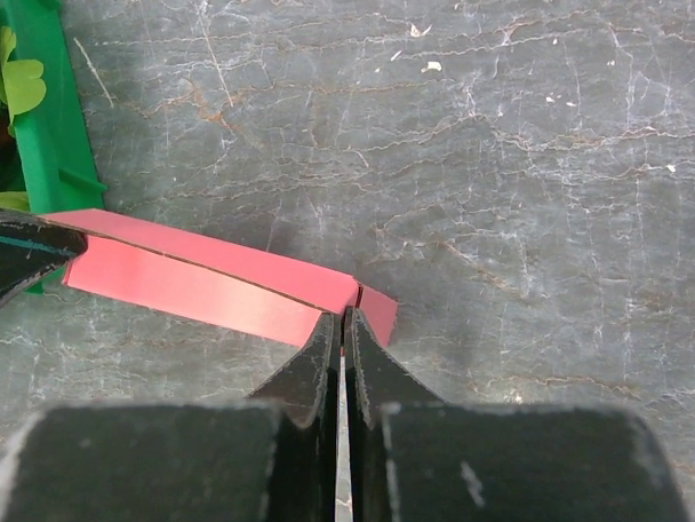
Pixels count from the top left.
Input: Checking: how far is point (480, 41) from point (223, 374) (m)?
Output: Roughly 0.232 meters
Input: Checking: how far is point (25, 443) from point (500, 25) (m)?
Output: Roughly 0.277 meters
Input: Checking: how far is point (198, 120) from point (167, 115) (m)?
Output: Roughly 0.024 meters
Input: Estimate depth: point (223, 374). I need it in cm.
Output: Roughly 24.6 centimeters
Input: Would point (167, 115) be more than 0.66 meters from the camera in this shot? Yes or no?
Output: No
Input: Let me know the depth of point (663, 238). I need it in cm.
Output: Roughly 20.7 centimeters
